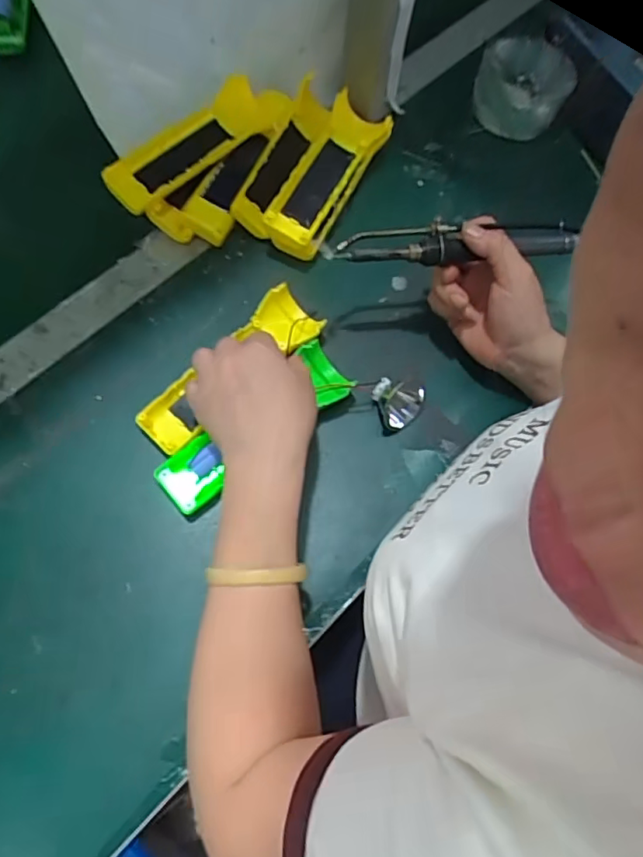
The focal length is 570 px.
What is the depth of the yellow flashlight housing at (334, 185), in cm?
50.0
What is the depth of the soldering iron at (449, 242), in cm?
42.0
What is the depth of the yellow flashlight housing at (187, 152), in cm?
46.7
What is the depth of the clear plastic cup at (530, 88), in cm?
54.2
